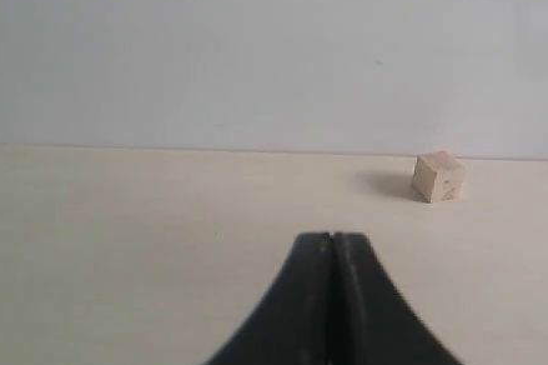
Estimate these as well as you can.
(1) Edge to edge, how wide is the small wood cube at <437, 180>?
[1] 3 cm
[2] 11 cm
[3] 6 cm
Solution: [3] 6 cm
